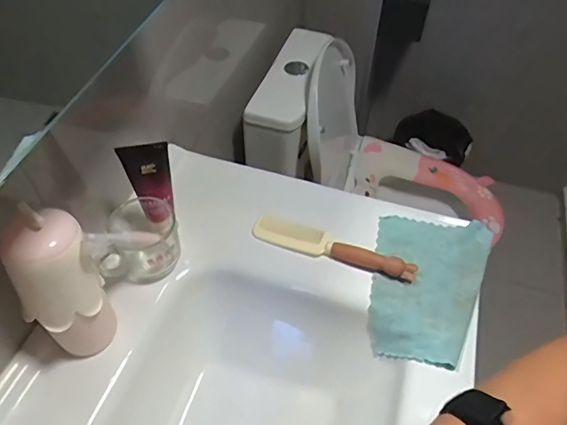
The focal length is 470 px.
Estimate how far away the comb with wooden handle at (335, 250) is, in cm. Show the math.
Opposite edges: (254, 225), (417, 271)
True size ≈ 23.0 cm
Size in the image = sqrt((417 - 254)^2 + (271 - 225)^2) = 169 px
Distance = focal length * true size / size in the image = 470 * 23.0 / 169 = 64.0 cm
